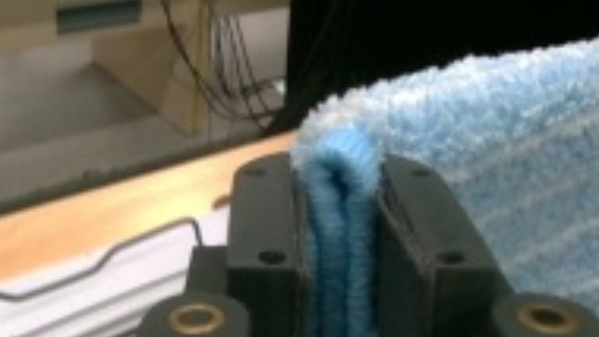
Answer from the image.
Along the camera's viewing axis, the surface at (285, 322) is 7.7cm out.
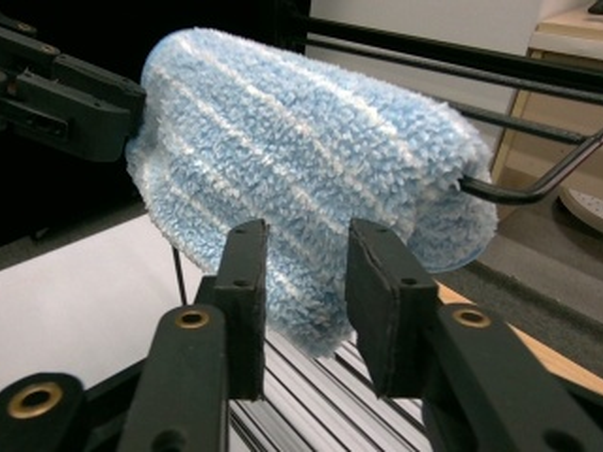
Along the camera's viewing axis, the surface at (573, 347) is 116.6cm out.
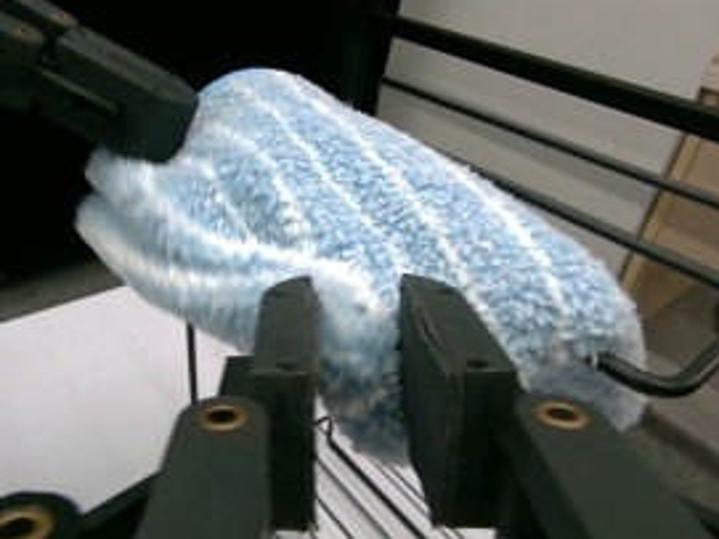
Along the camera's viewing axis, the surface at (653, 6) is 118.2cm out.
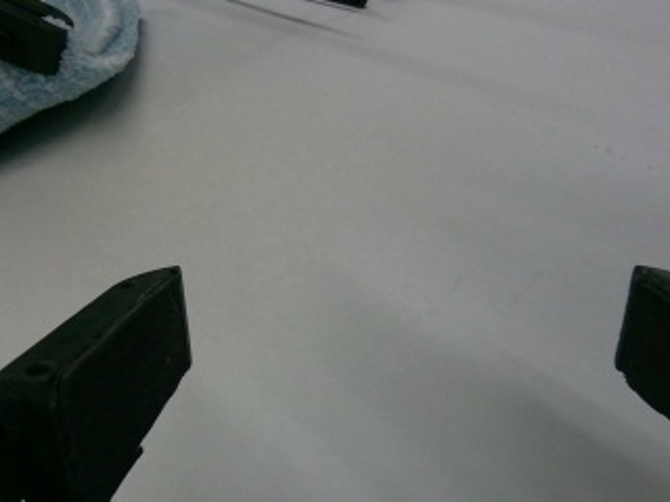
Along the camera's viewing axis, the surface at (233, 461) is 13.2cm out.
